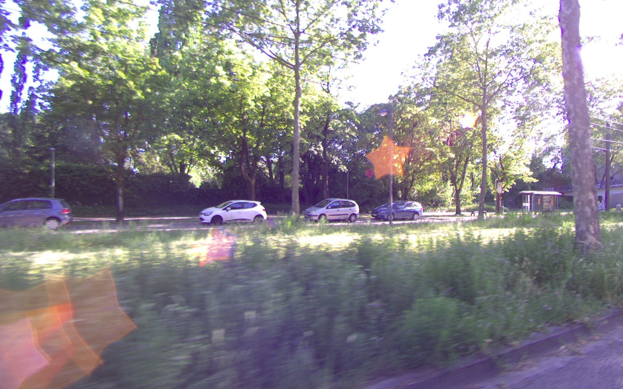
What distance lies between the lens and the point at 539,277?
5245mm

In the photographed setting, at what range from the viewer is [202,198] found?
3165 cm

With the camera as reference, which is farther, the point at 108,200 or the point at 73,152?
the point at 73,152

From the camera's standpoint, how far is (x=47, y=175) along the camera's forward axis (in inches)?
992

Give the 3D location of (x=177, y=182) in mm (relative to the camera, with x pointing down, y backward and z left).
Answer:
(-933, -29463, 11087)

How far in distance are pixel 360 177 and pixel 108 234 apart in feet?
95.7

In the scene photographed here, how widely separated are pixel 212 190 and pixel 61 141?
13069 mm

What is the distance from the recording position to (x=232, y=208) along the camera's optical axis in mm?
21462

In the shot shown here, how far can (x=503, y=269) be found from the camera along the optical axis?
4.91 m

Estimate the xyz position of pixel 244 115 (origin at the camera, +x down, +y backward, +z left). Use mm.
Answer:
(-4799, -22561, 4227)

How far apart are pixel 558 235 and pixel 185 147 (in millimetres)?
25439

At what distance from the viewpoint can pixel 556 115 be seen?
95.9ft

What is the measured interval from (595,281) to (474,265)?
208 centimetres

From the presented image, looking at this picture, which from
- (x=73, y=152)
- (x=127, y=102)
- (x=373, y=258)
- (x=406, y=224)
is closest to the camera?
(x=373, y=258)

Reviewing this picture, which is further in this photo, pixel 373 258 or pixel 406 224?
pixel 406 224

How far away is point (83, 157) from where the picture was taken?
3324 cm

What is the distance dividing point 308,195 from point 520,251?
33.2 meters

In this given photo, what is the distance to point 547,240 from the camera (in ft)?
20.8

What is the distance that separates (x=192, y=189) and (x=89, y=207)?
767cm

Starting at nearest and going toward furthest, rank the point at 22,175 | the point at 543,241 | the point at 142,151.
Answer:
the point at 543,241 → the point at 22,175 → the point at 142,151

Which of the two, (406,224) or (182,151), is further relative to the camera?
(182,151)

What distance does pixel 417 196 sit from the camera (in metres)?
47.5

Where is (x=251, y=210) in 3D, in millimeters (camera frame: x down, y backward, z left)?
(932, -21957, 3729)
